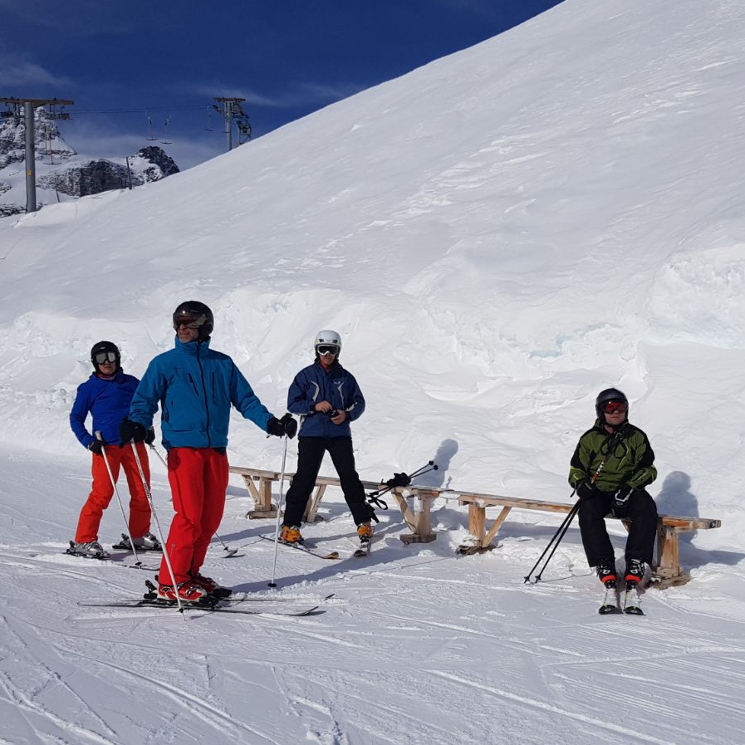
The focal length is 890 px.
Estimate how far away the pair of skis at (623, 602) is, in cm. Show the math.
Endpoints: (598, 611), (643, 612)
Physical span ≈ 31.0 cm
Span in pixels = √((643 - 598)² + (612 - 611)²) = 45 px
Depth = focal length × physical span / span in pixels = 890 × 31.0 / 45 = 613.1 cm
